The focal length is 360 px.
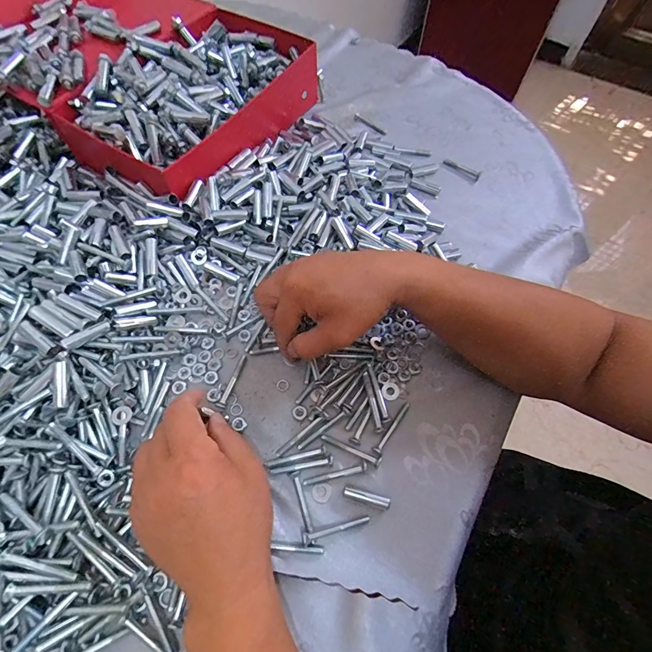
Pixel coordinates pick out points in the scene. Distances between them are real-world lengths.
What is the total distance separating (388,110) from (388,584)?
1.939 ft

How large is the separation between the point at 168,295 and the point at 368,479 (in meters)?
0.266

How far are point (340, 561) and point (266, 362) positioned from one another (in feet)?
0.597

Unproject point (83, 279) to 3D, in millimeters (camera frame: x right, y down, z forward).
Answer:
(-229, -44, 341)

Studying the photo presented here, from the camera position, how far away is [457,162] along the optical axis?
0.499 metres

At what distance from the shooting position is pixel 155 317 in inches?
14.12

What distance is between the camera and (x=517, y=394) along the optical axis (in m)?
0.350

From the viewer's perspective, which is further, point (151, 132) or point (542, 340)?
point (151, 132)

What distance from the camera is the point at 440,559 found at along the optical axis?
29.1 cm

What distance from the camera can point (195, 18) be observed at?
538 mm

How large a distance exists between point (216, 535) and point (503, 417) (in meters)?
0.270

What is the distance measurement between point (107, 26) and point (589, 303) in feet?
2.138

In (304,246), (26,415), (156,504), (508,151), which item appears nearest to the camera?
(156,504)

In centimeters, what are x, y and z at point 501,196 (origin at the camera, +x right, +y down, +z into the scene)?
(23.0, -16.9, 47.5)

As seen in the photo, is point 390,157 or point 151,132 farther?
point 390,157

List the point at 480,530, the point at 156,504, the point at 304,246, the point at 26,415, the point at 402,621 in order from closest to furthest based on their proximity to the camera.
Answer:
the point at 156,504
the point at 402,621
the point at 26,415
the point at 304,246
the point at 480,530

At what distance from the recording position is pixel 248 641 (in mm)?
208

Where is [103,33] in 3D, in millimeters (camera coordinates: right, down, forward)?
(-288, -378, 467)

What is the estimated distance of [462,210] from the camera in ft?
1.519

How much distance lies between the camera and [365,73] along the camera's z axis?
59.1 cm

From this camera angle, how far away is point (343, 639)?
0.867 feet

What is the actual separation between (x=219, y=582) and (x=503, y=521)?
1.262 feet

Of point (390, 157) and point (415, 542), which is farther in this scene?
point (390, 157)
